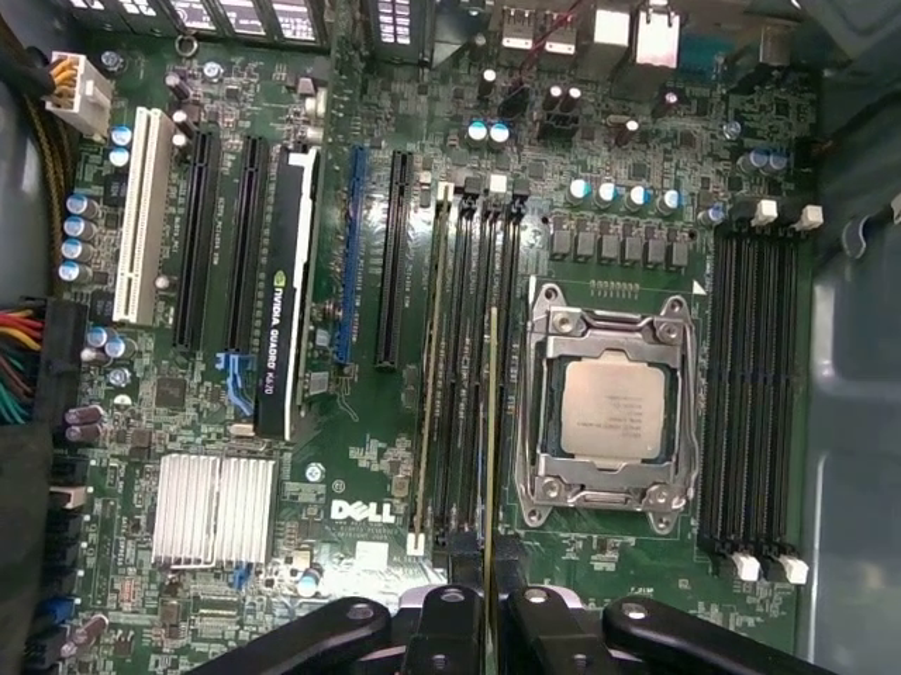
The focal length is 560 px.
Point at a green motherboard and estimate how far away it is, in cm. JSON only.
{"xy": [354, 466], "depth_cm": 23.3}
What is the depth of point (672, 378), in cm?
24.0
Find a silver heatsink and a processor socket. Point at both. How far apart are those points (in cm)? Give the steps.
Silver heatsink: pixel (216, 511), depth ≈ 21.9 cm
Processor socket: pixel (610, 408), depth ≈ 23.3 cm
Difference across the image ≈ 16.4 cm
Depth difference = 23.3 − 21.9 = 1.4 cm
Distance = √(difference across the image² + depth difference²) = √(16.4² + 1.4²) = 16.5 cm
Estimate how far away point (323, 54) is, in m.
0.240
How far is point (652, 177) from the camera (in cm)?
24.7
